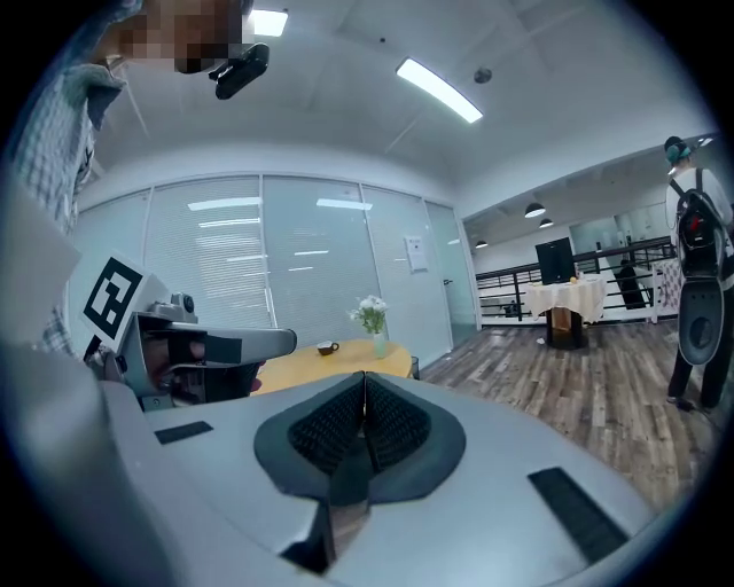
[INFO] farther of the flowers @ <371, 312> and the spot at pixel <293, 204>: The spot at pixel <293, 204>.
[INFO] farthest of the spot at pixel <219, 346> and the spot at pixel <326, 321>: The spot at pixel <326, 321>.
[INFO] viewer distance to the spot at pixel <502, 343>: 2.02 metres.
